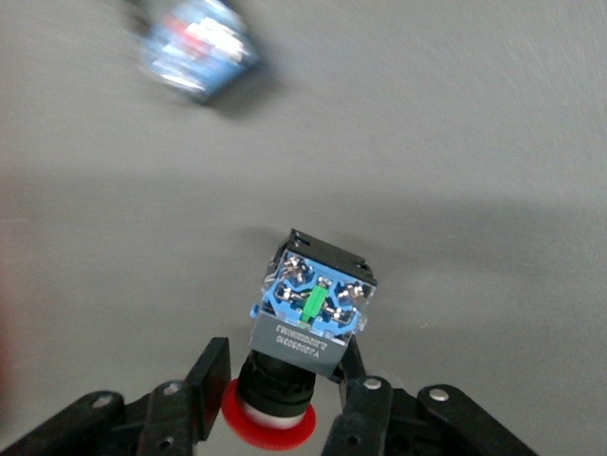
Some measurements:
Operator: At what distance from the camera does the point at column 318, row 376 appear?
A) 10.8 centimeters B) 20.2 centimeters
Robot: B) 20.2 centimeters
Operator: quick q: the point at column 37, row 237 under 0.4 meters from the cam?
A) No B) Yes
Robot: B) Yes
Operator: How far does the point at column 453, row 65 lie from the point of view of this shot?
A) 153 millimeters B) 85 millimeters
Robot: A) 153 millimeters
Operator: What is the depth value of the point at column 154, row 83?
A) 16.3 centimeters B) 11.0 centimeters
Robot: A) 16.3 centimeters
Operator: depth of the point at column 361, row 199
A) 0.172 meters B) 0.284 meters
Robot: A) 0.172 meters
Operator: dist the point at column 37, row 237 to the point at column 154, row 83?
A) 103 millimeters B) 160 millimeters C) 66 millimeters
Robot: A) 103 millimeters
